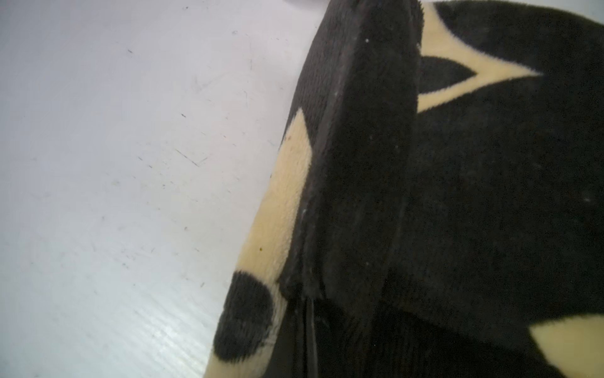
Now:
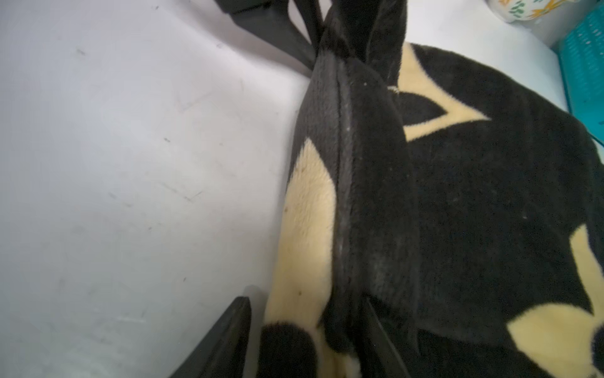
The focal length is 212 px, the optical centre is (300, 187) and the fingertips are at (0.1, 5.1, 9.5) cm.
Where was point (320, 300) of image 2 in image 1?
[281, 259]
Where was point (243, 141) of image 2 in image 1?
[247, 115]
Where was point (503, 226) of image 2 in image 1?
[544, 208]
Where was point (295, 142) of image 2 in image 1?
[290, 113]
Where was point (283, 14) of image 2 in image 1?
out of view
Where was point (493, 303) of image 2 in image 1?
[511, 299]
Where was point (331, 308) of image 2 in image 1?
[287, 268]
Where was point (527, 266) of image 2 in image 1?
[579, 261]
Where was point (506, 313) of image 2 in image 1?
[531, 314]
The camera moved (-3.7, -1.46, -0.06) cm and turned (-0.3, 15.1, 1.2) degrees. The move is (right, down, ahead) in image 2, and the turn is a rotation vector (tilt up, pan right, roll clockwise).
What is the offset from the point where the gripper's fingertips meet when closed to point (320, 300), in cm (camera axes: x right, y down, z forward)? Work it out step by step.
Same point in image 1: (281, 259)
Lens distortion: small
With the camera's turn undone = (281, 259) rotated by (0.3, -15.1, -1.2) degrees = (224, 263)
Shift in x = 224 - 320 = -96 px
Pixels from centre = 224 - 300 = -76 px
Depth = (focal length * move right - pixels from centre * move ahead) / shift = (212 * (-3.7) - (-76) * (-0.06)) / (-96) = (-784.4 - 4.56) / (-96) = -788.96 / (-96) = 8.2 cm
Right of the camera ≈ 0.8 cm
Down from the camera ≈ 4.1 cm
From the fingertips = (right, down, depth) - fingertips = (0.8, 4.1, 8.2) - (0.1, 5.1, 9.5) = (0.7, -1.0, -1.3) cm
Would the fingertips close on that exact spot? maybe
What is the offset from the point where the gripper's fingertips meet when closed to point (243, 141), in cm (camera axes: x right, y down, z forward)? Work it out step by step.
Same point in image 1: (247, 115)
Lens distortion: small
With the camera's turn undone = (247, 115) rotated by (0.3, -15.1, -1.2) degrees = (180, 107)
Shift in x = 180 - 243 = -63 px
Pixels from centre = 180 - 300 = -120 px
Depth = (focal length * move right - pixels from centre * move ahead) / shift = (212 * (-3.7) - (-120) * (-0.06)) / (-63) = (-784.4 - 7.2) / (-63) = -791.6 / (-63) = 12.6 cm
Right of the camera ≈ -3.4 cm
Down from the camera ≈ -2.5 cm
From the fingertips = (right, down, depth) - fingertips = (-3.4, -2.5, 12.6) - (0.1, 5.1, 9.5) = (-3.5, -7.6, 3.1) cm
Would the fingertips close on that exact spot? no
